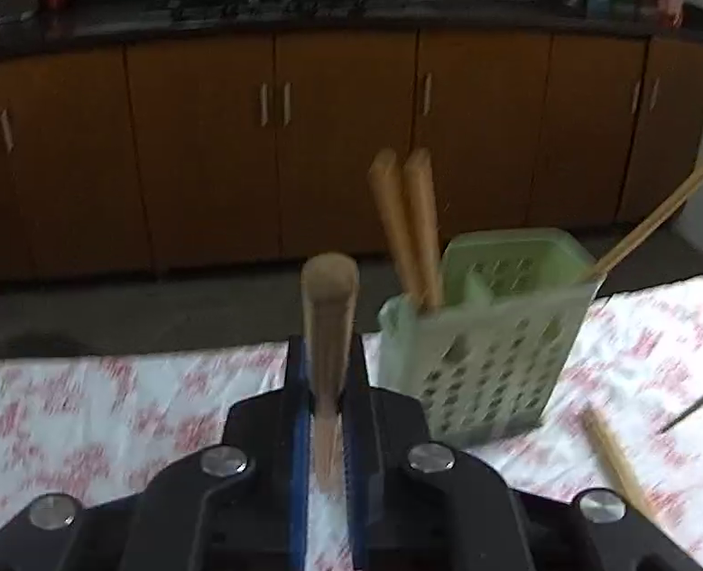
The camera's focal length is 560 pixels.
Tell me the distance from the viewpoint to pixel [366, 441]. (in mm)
The camera is separated from pixel [366, 441] by 86 millimetres.

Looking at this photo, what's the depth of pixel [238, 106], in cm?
Pixel [238, 106] has a depth from the camera of 133.3 centimetres.

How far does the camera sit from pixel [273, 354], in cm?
Pixel [273, 354] lies at roughly 46.6 centimetres from the camera.

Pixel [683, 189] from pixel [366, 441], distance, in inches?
A straight line from pixel [683, 189] to pixel [366, 441] would be 10.7 inches long.

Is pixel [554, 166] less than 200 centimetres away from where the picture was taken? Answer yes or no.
Yes.

